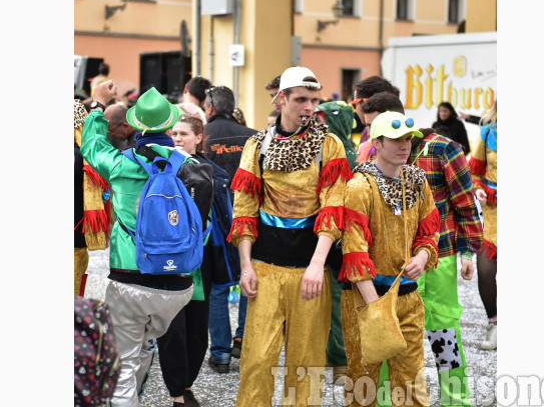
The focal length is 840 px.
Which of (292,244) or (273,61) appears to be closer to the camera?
(292,244)

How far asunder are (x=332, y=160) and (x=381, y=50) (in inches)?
1281

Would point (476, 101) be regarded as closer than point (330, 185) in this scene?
No

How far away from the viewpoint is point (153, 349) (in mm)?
4202

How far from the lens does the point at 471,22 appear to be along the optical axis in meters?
18.5

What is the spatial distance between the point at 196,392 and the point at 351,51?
101 ft

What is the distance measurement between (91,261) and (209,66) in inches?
174

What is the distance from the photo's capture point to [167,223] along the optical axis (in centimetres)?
362

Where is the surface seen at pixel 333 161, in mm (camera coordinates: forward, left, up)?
(3713, -269, 185)

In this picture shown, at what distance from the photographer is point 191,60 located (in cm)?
1366

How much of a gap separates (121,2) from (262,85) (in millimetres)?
20637

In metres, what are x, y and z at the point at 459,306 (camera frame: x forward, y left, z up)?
(4.32, -0.96, -0.53)

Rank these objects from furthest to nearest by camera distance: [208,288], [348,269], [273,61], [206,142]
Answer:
[273,61] > [206,142] > [208,288] > [348,269]

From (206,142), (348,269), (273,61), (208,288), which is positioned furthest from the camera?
(273,61)

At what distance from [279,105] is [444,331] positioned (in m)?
1.61

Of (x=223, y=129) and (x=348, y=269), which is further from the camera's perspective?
(x=223, y=129)

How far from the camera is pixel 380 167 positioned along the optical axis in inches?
150

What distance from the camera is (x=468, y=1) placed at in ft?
60.7

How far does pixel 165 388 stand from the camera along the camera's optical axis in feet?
16.8

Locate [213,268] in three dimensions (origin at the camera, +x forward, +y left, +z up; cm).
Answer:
(490, 34, -38)

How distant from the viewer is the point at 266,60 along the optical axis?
12.3m

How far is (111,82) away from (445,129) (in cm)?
243

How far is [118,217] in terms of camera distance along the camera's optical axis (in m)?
3.84
